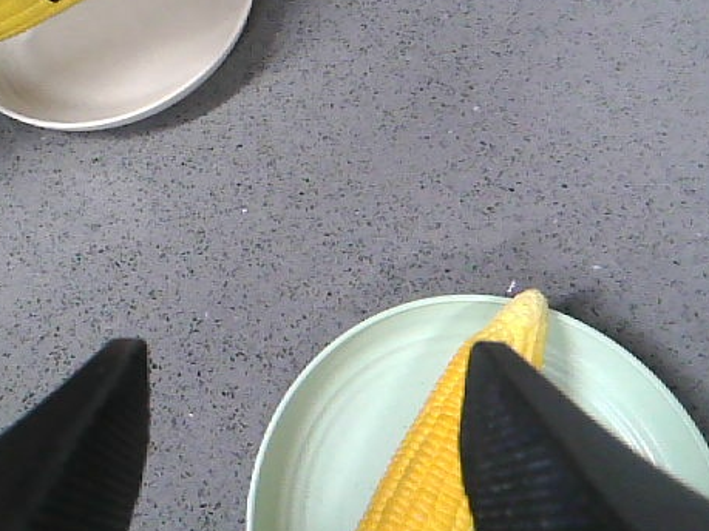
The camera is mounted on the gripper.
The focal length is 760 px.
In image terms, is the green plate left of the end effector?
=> no
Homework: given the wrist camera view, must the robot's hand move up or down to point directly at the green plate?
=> down
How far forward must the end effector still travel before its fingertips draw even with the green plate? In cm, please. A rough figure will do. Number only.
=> 19
